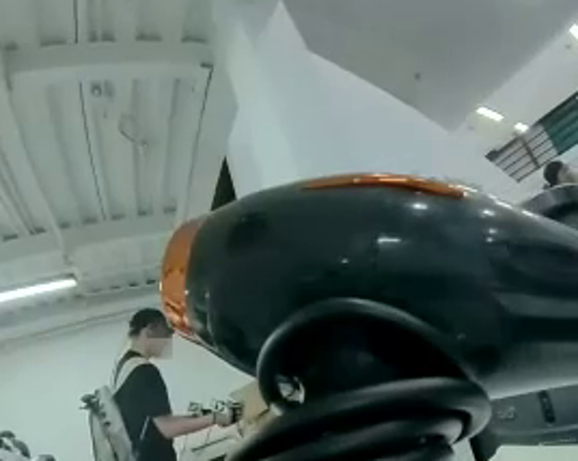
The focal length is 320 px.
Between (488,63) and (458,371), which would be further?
(488,63)

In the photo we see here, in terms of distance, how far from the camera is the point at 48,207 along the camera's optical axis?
2.289 metres

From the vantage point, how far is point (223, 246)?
0.108 metres

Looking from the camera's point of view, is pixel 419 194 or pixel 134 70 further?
pixel 134 70

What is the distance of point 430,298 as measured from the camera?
0.087m

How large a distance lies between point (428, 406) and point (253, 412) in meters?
1.998

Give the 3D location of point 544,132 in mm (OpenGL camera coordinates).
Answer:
(4364, 1995, -4865)

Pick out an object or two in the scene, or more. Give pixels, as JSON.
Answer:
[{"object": "cord", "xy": [361, 406]}]

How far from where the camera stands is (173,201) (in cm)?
308.2

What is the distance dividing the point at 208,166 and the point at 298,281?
2.444 meters

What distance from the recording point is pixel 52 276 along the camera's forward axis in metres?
2.786

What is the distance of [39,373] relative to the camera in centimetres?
318.3

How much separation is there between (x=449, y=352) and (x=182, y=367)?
4.016m

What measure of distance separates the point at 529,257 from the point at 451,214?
29mm

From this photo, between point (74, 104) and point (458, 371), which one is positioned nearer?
point (458, 371)

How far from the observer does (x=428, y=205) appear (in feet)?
0.316

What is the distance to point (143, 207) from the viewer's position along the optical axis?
3027 millimetres

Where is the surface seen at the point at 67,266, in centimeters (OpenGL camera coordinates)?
(-201.1, -22.9, -274.9)
